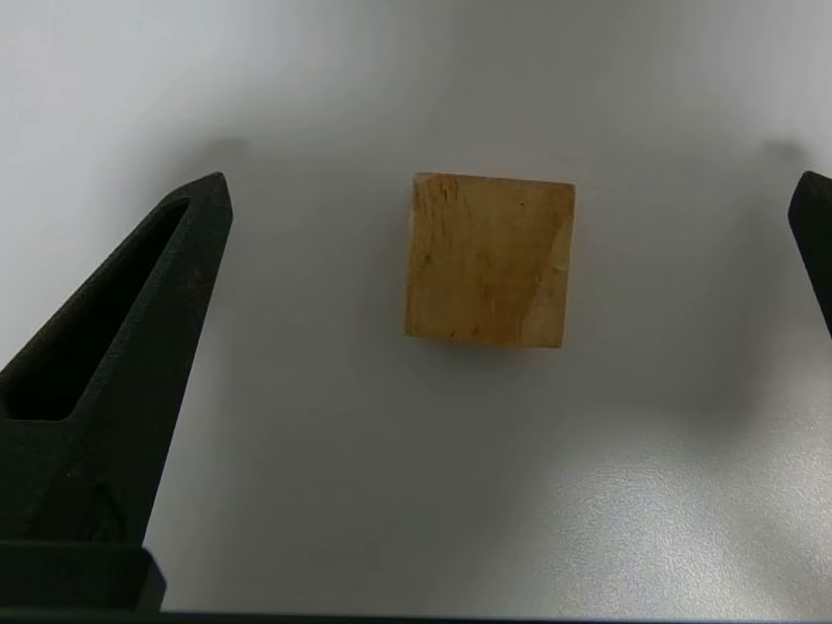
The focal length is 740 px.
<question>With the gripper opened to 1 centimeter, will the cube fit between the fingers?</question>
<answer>no</answer>
